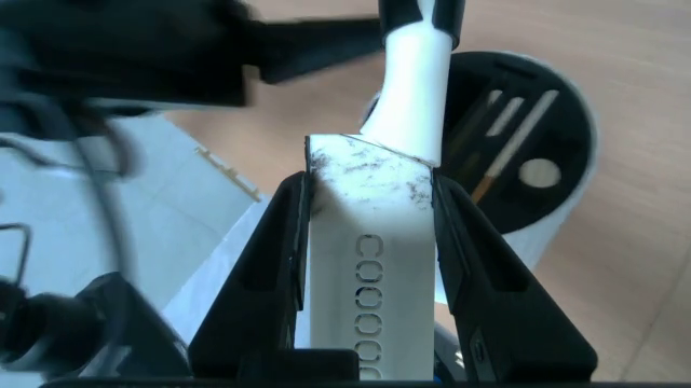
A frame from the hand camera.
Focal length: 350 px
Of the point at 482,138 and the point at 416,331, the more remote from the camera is the point at 482,138.
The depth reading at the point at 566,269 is 367 mm.
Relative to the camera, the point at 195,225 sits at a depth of 1620 mm.
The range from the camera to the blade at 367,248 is 143 mm.
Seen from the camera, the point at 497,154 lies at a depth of 240 mm.
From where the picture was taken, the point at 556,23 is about 510 mm away.
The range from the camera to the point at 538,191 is 225 mm.
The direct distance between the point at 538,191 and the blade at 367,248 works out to 142 mm.
